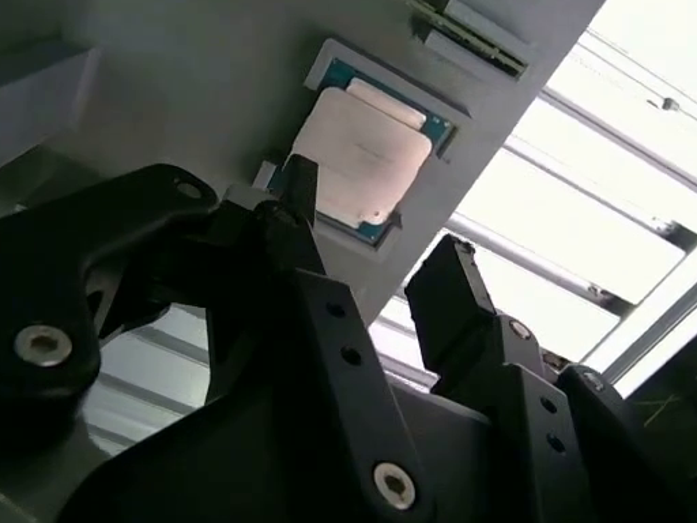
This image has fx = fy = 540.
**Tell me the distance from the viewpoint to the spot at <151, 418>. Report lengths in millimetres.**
283 millimetres

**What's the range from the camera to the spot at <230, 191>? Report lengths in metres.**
0.122 metres

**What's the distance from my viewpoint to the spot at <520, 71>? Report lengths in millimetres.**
162 millimetres

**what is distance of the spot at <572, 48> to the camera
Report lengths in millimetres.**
181 millimetres

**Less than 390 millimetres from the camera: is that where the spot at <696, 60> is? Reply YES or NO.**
YES

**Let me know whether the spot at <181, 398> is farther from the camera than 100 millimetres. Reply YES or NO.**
YES

